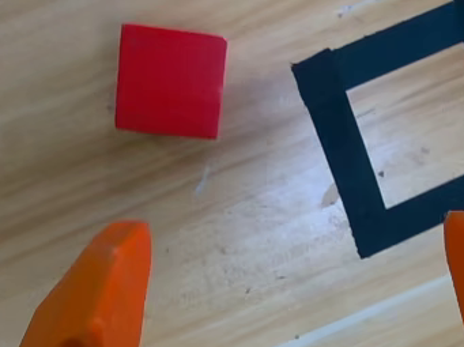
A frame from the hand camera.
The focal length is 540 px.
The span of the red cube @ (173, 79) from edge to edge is 4.0cm.
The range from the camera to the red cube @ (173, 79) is 20.4cm.
